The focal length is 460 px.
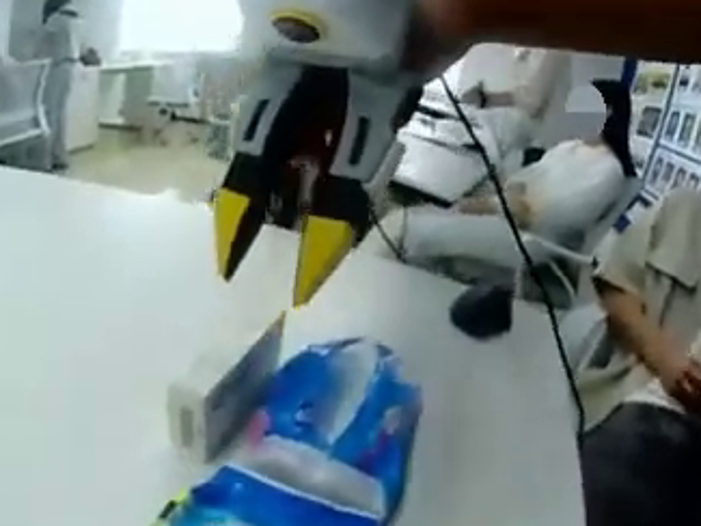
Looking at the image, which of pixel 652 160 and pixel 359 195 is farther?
pixel 652 160

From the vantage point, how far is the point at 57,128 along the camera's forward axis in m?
2.716

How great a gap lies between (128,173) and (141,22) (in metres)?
2.398

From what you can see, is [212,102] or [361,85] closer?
[361,85]

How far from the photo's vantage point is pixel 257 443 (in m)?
0.248

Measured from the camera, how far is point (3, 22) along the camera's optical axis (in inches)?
140.54

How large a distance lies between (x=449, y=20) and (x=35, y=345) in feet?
1.305

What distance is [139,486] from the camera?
0.778ft

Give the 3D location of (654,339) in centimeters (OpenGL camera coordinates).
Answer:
(59.3, -12.0, -73.3)

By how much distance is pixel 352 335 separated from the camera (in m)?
0.441

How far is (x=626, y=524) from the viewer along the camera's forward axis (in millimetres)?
514

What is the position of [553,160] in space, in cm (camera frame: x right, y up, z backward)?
(76.1, 40.8, -157.6)

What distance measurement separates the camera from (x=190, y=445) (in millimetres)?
263

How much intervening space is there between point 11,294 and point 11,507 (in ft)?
0.867

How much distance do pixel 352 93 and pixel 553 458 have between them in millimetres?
326

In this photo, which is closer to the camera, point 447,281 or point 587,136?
point 447,281

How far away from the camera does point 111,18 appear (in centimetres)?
409.6

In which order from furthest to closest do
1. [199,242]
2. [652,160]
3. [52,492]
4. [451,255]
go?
[652,160] > [451,255] > [199,242] > [52,492]

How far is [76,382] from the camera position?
0.988ft

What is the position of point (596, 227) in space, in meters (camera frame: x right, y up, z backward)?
(0.885, 0.159, -1.478)

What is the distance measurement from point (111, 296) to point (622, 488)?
2.443 feet

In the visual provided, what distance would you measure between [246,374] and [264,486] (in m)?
0.083

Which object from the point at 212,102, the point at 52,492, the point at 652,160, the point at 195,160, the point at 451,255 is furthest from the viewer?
the point at 212,102
